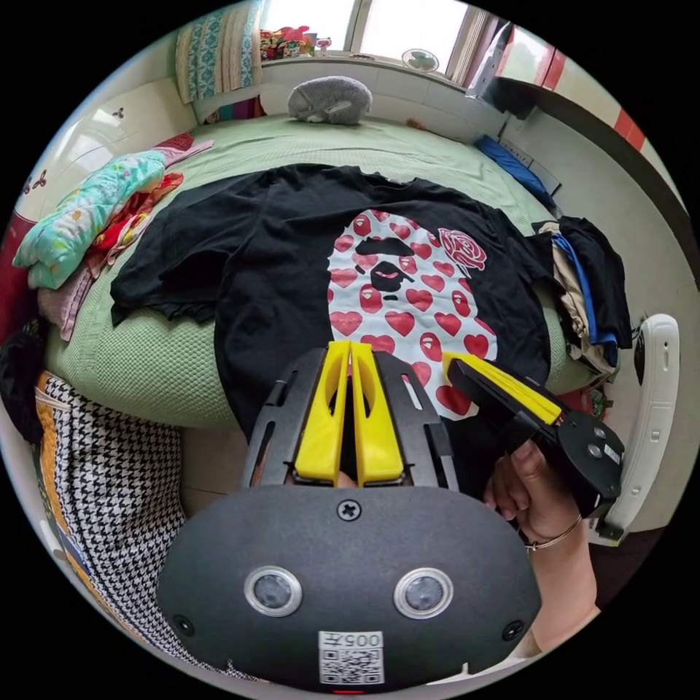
**Determine whether point column 445, row 237 is positioned at a distance of less than 20 centimeters from the camera.**
no

**Looking at this photo, what's the depth of point column 307, row 210?**
35.0 centimeters

**Is point column 421, row 274 or point column 286, row 325 the nearer one?**
point column 286, row 325

**How far is point column 244, row 278 from where the picture was taken?**
28.0 centimeters

**depth of point column 266, row 297**
29.0 centimeters

